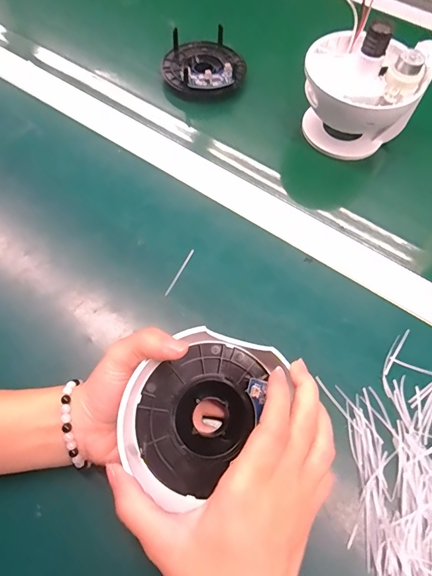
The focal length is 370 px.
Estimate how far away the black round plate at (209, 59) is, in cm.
45.6
